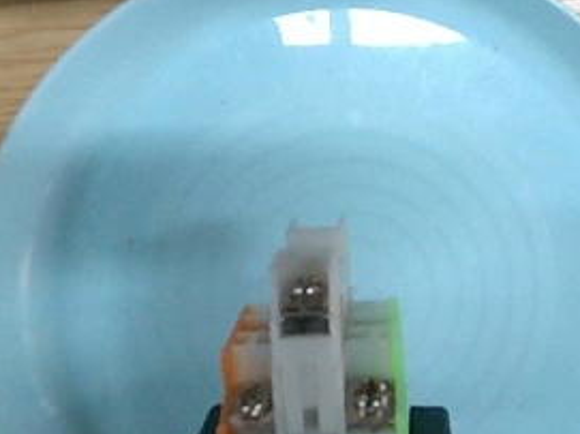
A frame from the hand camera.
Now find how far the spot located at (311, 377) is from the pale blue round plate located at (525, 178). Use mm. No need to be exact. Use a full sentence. The segment joining the pale blue round plate located at (525, 178) and the spot located at (311, 377) has a length of 108 mm.
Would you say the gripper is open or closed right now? I can't tell for sure, because only small dark tips that may be the gripper's fingers show at the bottom edge.
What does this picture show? It shows a whitish plastic part with metal screws and orange and green sides, seen from above against a light blue round plate.
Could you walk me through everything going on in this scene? A shiny light blue round plate fills most of the view, with bright reflections near its far rim and a bit of wooden surface showing at the upper left. At the bottom is a translucent whitish plastic part with metal screws, orange on one side and green on the other. Small dark shapes stick out on either side of it at the bottom edge.
